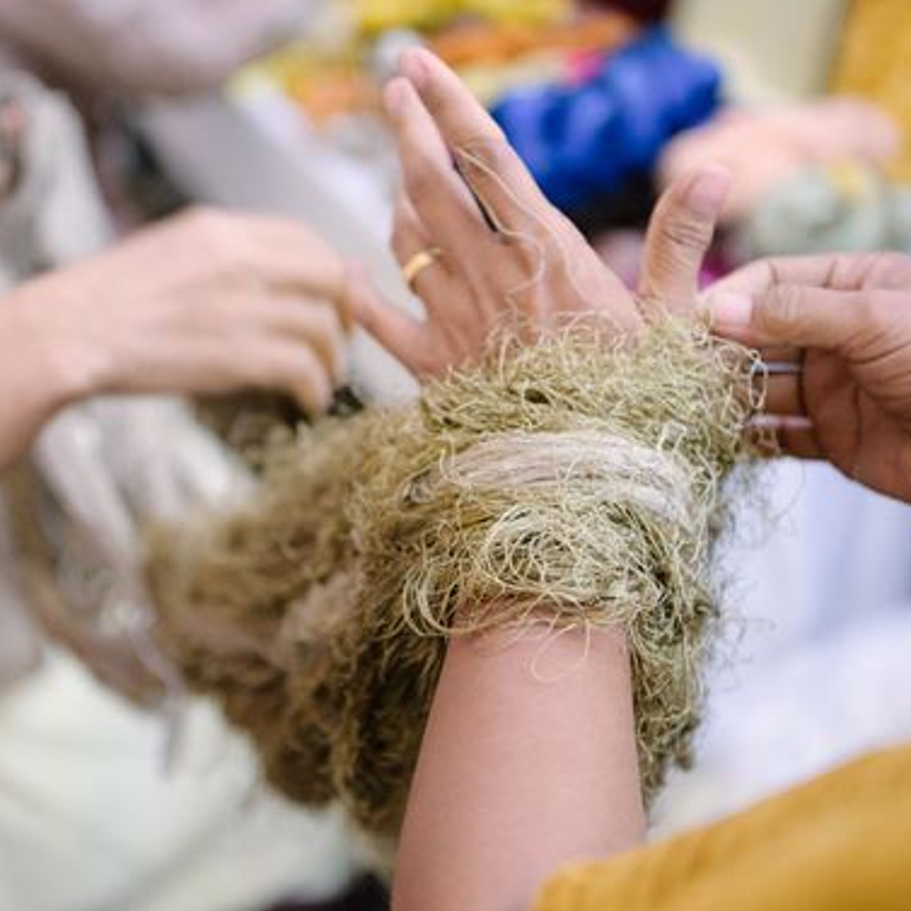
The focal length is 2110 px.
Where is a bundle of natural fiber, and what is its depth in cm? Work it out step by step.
Pixel: (462, 552)
Edges: (192, 682), (747, 412)
Size in the image = sqrt((747 - 192)^2 + (682 - 412)^2) = 617 px
Real size ≈ 22.2 cm
Depth = focal length * real size / size in the image = 2110 * 22.2 / 617 = 75.9 cm
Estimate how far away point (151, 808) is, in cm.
140.0
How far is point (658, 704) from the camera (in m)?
0.747
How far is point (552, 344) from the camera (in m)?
0.759
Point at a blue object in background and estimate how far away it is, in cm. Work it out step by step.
Pixel: (610, 119)
Edges: (525, 160), (716, 66)
Size in the image = sqrt((716 - 525)^2 + (160 - 66)^2) = 213 px
Real size ≈ 14.2 cm
Depth = focal length * real size / size in the image = 2110 * 14.2 / 213 = 140.7 cm
